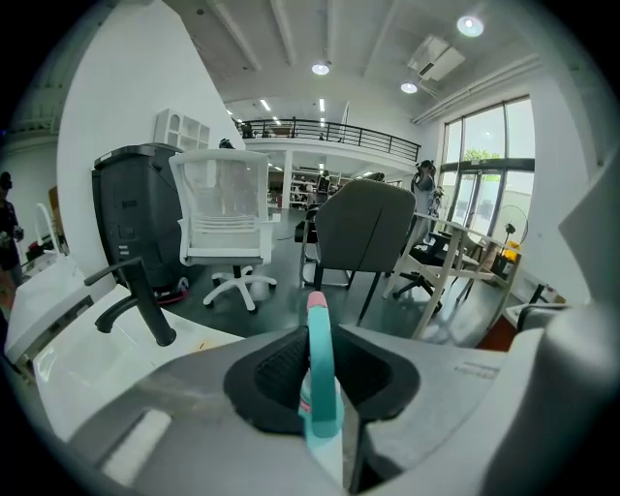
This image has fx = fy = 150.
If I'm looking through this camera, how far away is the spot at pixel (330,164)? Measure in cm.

500.8 centimetres.

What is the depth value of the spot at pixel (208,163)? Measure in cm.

47.0 centimetres.

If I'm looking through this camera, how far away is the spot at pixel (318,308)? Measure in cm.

11.0 centimetres.

